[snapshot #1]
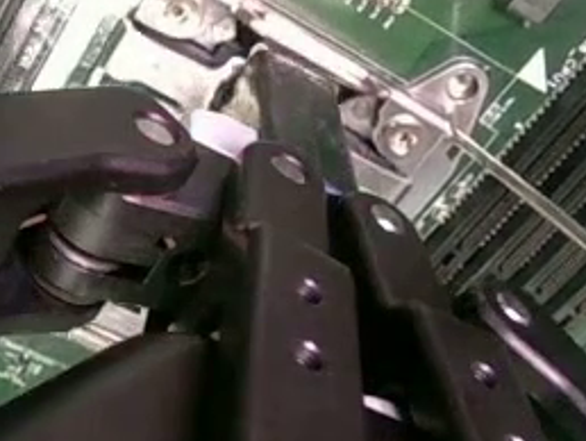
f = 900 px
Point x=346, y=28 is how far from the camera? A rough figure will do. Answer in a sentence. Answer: Point x=346, y=28 sits 157 mm from the camera.
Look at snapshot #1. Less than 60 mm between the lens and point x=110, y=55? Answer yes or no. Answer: no
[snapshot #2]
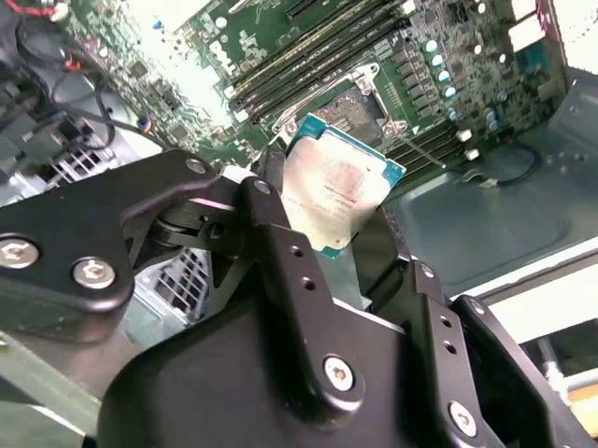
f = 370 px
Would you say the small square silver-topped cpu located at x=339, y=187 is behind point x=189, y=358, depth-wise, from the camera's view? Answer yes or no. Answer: yes
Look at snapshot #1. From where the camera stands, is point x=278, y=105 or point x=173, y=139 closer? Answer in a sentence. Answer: When point x=278, y=105 and point x=173, y=139 are compared by distance to the camera, the closer is point x=173, y=139.
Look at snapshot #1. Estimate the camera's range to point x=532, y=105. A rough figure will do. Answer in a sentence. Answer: The z-distance from the camera to point x=532, y=105 is 168 mm.
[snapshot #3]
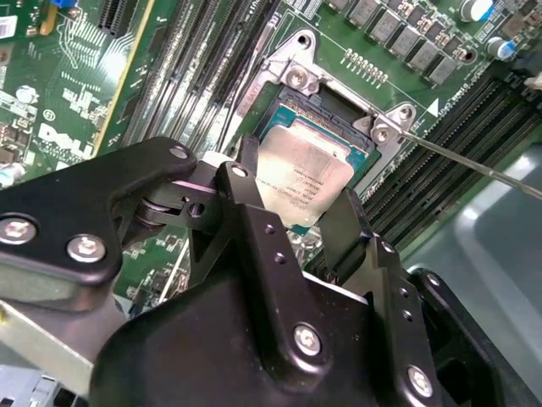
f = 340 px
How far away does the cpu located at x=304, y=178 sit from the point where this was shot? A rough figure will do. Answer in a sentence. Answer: The cpu located at x=304, y=178 sits 152 mm from the camera.
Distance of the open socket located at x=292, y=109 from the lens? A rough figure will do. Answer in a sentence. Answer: The open socket located at x=292, y=109 appears at a camera distance of 147 mm.
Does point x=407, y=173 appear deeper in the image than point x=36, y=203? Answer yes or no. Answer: yes
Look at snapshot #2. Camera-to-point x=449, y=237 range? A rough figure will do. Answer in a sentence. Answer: Point x=449, y=237 has a depth from the camera of 288 mm.
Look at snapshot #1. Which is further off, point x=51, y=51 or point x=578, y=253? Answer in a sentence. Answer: Between point x=51, y=51 and point x=578, y=253, the more distant from the lens is point x=578, y=253.
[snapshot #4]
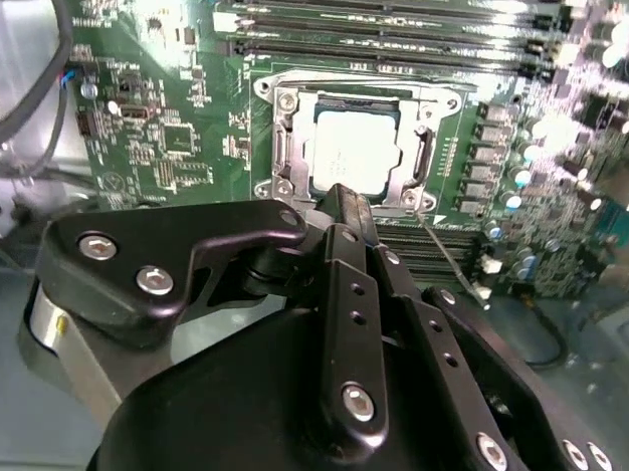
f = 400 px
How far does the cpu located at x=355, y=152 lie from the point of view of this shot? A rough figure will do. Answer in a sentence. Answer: Relative to the camera, the cpu located at x=355, y=152 sits at a depth of 204 mm.
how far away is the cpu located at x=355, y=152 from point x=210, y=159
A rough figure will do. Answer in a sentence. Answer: From point x=210, y=159 to the cpu located at x=355, y=152 it is 79 mm.
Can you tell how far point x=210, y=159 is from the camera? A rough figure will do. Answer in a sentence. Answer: Point x=210, y=159 has a depth from the camera of 217 mm.
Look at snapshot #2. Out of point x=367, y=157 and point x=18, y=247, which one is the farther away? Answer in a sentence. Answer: Comparing how far point x=367, y=157 and point x=18, y=247 are from the camera, the farther is point x=367, y=157.
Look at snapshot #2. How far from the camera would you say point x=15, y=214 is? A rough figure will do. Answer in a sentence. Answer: The camera sees point x=15, y=214 at a depth of 67 mm.
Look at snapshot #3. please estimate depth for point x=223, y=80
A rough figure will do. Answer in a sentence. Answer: The estimated depth of point x=223, y=80 from the camera is 144 mm.
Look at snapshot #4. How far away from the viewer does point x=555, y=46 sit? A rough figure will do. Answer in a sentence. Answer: From the lens, point x=555, y=46 is about 172 mm away.
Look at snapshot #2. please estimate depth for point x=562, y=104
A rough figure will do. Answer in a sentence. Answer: Seen from the camera, point x=562, y=104 lies at a depth of 265 mm.
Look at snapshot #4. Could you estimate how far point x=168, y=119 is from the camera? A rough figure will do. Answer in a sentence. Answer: The camera is separated from point x=168, y=119 by 206 mm.
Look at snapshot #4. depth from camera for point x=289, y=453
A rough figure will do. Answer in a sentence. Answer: The estimated depth of point x=289, y=453 from the camera is 60 mm.
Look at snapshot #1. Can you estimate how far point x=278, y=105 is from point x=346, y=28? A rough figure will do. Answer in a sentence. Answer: A string stretched from point x=346, y=28 to point x=278, y=105 would measure 22 mm.
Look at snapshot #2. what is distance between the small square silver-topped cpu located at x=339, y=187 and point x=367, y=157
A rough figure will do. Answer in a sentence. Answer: The direct distance between the small square silver-topped cpu located at x=339, y=187 and point x=367, y=157 works out to 16 mm.
